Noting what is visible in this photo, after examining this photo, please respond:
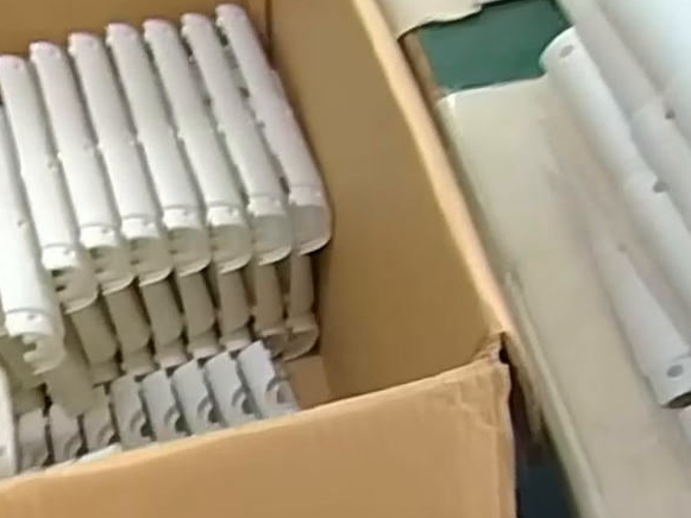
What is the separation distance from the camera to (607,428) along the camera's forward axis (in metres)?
0.49

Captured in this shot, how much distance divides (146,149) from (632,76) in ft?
1.14

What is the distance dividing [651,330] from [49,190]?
0.41m

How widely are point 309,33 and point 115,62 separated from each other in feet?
0.53

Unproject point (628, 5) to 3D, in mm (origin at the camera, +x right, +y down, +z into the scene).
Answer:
(145, -131, 480)

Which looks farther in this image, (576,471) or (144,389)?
(144,389)

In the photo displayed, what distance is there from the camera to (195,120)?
68.3cm

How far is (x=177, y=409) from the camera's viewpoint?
76.6 cm

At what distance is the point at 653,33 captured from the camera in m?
0.47

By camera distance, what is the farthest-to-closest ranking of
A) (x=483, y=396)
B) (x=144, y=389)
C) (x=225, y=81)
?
1. (x=144, y=389)
2. (x=225, y=81)
3. (x=483, y=396)

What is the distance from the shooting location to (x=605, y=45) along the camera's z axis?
19.71 inches

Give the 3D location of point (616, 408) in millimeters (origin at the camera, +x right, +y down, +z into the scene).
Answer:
(144, 80, 502)

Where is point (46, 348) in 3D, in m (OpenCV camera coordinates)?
(-0.216, 0.065, 0.649)

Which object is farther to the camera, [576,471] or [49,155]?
[49,155]

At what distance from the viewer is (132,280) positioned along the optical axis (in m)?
0.67

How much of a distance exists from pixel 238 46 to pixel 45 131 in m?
0.17

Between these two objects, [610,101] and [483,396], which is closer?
[483,396]

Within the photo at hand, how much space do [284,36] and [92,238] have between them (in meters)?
0.22

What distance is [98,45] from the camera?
71.6 centimetres

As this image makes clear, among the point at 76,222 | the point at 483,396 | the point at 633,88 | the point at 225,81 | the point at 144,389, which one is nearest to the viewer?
the point at 483,396

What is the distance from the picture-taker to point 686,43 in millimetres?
451

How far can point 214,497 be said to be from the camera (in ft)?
1.68

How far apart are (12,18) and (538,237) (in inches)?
19.04
